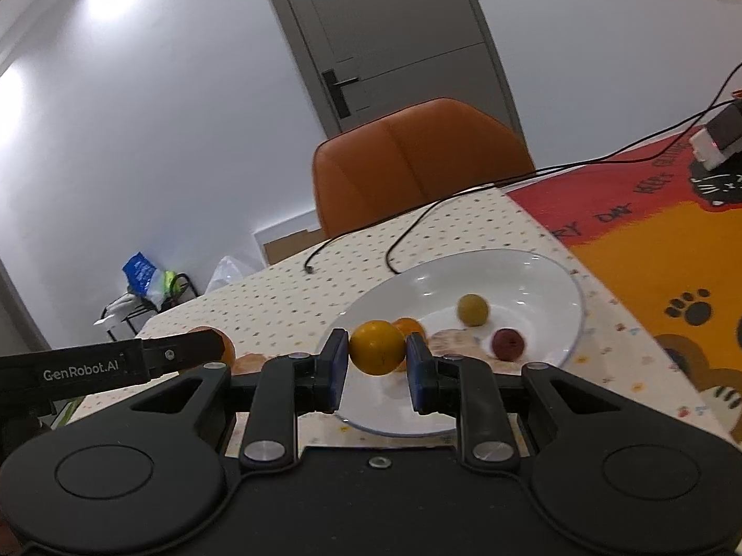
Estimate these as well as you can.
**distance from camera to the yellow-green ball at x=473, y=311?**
30.6cm

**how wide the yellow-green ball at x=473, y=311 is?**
2.8cm

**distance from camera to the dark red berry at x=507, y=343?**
25.4cm

